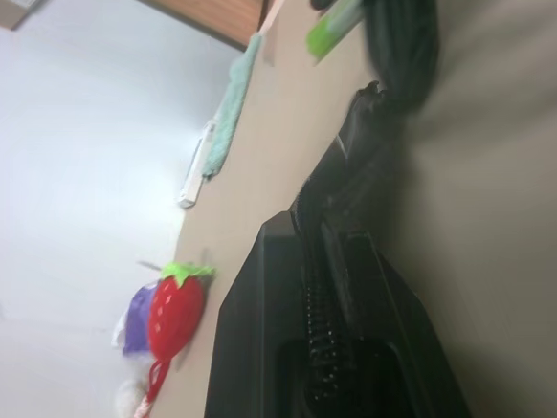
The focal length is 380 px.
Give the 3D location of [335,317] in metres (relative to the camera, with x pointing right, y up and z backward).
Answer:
(0.009, -0.017, -0.061)

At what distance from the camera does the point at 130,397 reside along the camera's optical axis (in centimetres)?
55.6

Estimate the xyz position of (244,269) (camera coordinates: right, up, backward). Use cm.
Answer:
(-0.7, -1.2, -7.2)

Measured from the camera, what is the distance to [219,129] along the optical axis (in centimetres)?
67.6

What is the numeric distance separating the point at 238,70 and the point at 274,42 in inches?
6.17

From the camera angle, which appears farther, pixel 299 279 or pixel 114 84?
pixel 114 84

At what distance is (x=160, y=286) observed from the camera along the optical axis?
441mm

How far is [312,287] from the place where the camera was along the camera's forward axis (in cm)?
6.4

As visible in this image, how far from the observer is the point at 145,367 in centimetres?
56.5

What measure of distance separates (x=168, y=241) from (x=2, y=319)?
0.315m

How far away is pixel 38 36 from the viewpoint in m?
0.904

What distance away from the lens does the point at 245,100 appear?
2.109 ft

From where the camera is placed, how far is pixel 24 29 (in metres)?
0.898

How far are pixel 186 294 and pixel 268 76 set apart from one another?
32.1 centimetres

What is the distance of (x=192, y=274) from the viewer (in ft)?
1.414

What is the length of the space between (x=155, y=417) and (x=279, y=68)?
0.484m

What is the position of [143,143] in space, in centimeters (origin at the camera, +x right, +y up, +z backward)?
(-32.0, 15.3, -87.7)

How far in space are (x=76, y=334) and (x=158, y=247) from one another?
224 millimetres
